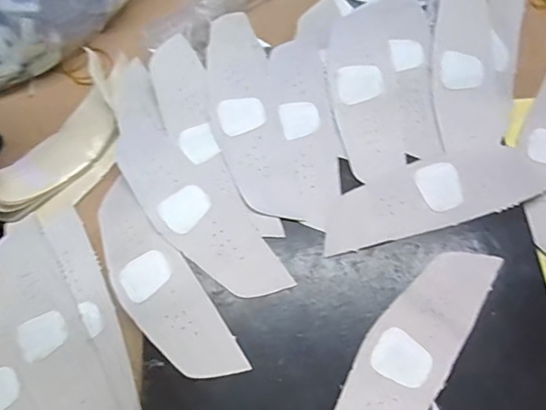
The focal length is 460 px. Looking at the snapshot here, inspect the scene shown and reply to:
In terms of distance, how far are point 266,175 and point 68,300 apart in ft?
0.616

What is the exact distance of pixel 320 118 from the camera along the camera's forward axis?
38.8cm

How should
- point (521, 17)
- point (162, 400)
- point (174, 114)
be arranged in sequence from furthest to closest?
point (521, 17) → point (174, 114) → point (162, 400)

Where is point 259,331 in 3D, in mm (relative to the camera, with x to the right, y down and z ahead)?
(-10, 92, 335)

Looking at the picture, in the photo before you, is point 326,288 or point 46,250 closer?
point 326,288

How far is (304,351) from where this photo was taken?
329 millimetres

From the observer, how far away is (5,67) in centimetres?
43.0

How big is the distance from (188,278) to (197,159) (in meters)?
0.099

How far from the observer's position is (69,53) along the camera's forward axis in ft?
1.499

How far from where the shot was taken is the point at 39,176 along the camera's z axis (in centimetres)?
39.6

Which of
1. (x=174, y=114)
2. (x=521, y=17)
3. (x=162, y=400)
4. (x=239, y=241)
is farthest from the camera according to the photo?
(x=521, y=17)

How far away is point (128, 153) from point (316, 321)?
0.207 metres

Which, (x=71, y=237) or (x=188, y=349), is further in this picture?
(x=71, y=237)

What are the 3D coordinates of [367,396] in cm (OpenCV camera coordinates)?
(6.5, 13.1, 31.6)

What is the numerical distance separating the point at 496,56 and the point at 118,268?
1.216 feet

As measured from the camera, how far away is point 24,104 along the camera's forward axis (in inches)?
17.64

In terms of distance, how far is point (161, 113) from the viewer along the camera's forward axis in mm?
398

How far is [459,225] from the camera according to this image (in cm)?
35.6

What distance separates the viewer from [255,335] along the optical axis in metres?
0.334

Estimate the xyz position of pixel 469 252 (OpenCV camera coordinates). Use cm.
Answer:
(14.8, 3.5, 34.8)

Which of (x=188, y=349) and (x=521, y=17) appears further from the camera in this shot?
(x=521, y=17)

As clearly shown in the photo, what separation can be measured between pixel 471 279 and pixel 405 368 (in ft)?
0.269

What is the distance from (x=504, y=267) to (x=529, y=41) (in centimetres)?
23.6
